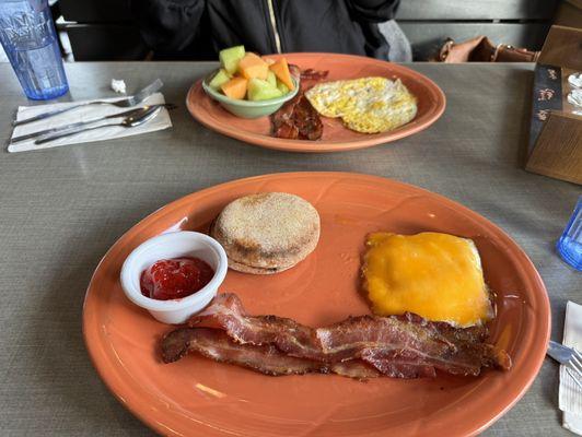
Compute the norm of the vector from the orange plate seen at (x=330, y=126) to the fork seen at (x=116, y=103). In mm, please. Answer: 268
Quick question, how long is the fork seen at (x=116, y=103) in mm? Answer: 196
Depth estimate for the orange plate seen at (x=330, y=126), please. In mm, please. Answer: 745
What would the spoon measure tip to tip in mm? Answer: 158
What's the biggest dimension of the orange plate seen at (x=330, y=126) in mm? Answer: 296
Sanity check: how long is the paper napkin seen at (x=82, y=117) really in mm? Answer: 188
